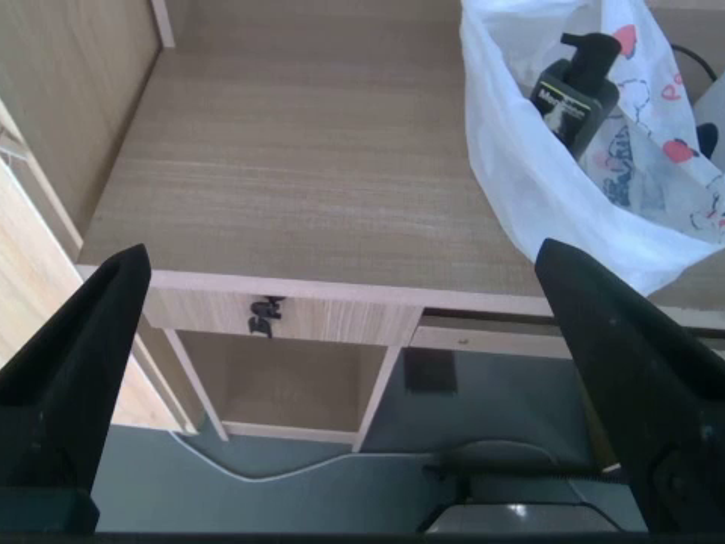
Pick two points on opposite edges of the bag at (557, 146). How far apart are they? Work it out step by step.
Real size ≈ 22.9 cm
Opposite edges: (477, 182), (685, 90)
Size in pixels = √((685 − 477)² + (182 − 90)²) = 227 px
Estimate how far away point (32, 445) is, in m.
0.08
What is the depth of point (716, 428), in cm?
7.5
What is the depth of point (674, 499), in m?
0.08
